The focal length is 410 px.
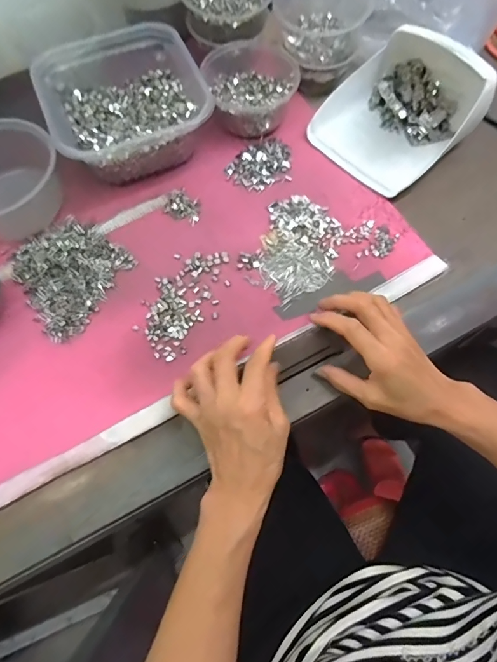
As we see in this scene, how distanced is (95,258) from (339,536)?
0.468 meters

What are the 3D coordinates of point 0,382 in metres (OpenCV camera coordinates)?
(-0.242, 0.050, 0.401)

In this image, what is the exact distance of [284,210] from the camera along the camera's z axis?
47.0 cm

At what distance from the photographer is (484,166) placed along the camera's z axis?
0.507m

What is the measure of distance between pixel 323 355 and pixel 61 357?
0.261 m

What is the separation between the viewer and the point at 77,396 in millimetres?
398

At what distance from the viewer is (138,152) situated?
0.448 metres

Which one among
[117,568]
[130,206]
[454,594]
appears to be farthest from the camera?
[117,568]

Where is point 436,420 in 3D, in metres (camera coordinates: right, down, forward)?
(0.168, 0.080, 0.367)

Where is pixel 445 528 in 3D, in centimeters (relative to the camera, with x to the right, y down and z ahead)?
(25.5, 25.6, 53.1)

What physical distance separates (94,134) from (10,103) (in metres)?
0.182

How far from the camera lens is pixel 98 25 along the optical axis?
51.6 cm

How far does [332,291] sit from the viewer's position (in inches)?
17.20

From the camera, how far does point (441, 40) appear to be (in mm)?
457

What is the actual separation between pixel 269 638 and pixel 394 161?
58.2 centimetres

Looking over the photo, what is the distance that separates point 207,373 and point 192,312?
9.5cm

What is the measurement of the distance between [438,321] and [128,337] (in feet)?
1.057

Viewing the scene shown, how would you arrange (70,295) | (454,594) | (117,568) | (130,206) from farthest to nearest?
(117,568)
(130,206)
(70,295)
(454,594)

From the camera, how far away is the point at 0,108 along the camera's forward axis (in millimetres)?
554

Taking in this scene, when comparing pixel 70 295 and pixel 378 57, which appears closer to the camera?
pixel 70 295

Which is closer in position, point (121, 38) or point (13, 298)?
point (13, 298)

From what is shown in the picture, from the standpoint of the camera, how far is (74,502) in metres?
0.371
